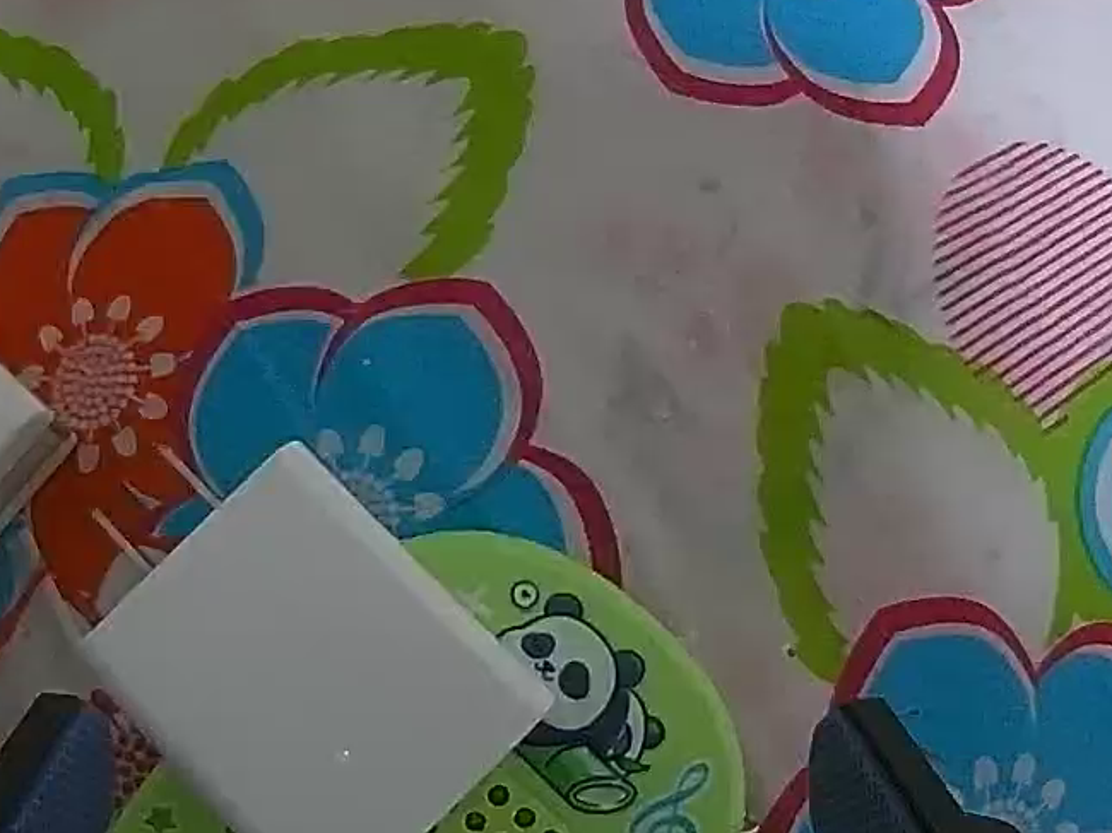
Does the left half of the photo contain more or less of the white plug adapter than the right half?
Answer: more
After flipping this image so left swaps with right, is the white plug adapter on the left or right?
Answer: right
